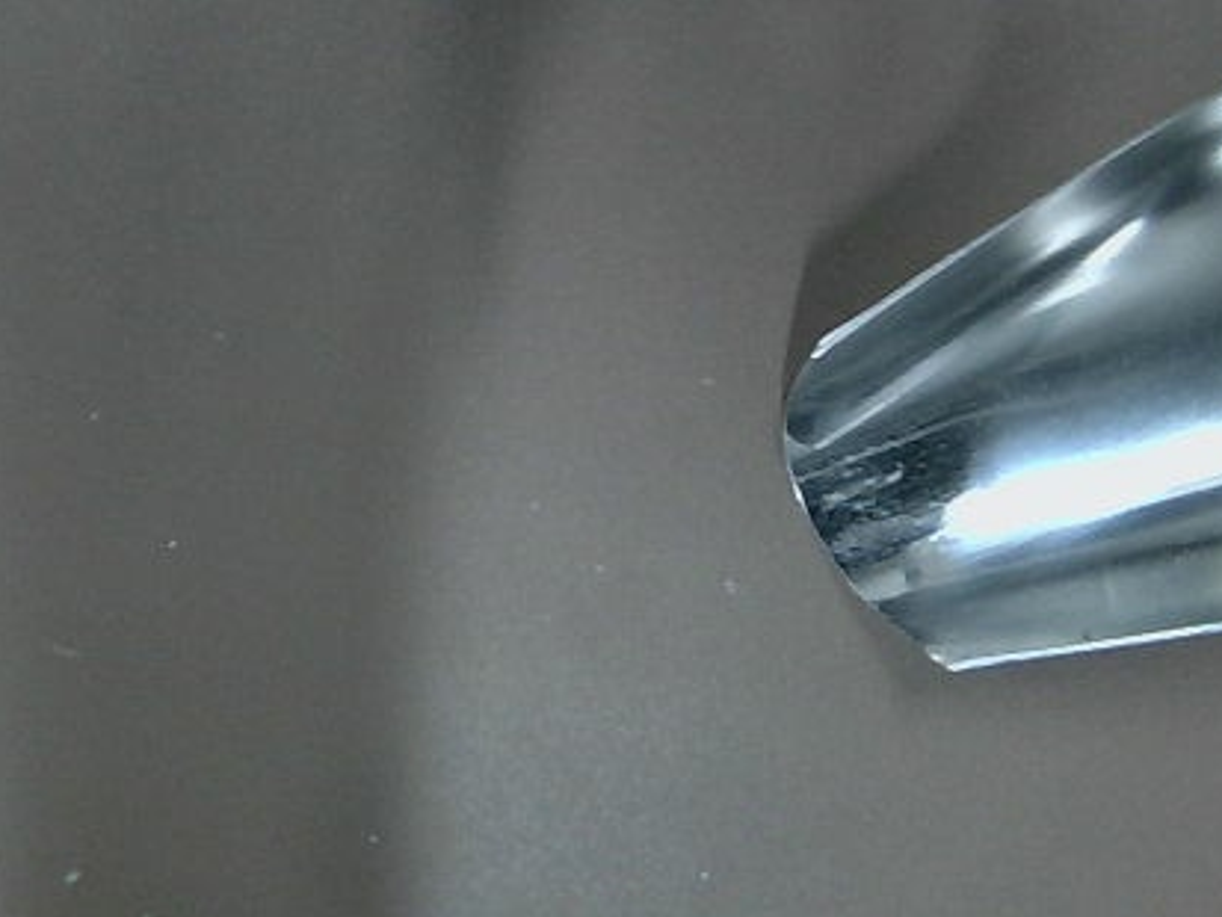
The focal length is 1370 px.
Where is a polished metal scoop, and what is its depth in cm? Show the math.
Pixel: (1220, 391)
Opposite edges: (1141, 136), (1221, 630)
Span in pixels = √((1221 - 1141)² + (630 - 136)²) = 500 px
True span ≈ 9.5 cm
Depth = focal length × true span / span in pixels = 1370 × 9.5 / 500 = 26.0 cm
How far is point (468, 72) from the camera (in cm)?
26.8
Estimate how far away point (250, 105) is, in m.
0.269
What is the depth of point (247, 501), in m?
0.279
